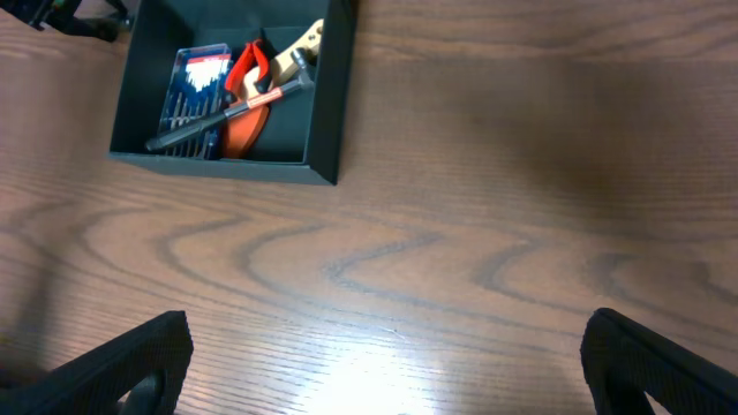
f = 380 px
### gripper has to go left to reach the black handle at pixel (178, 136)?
Yes

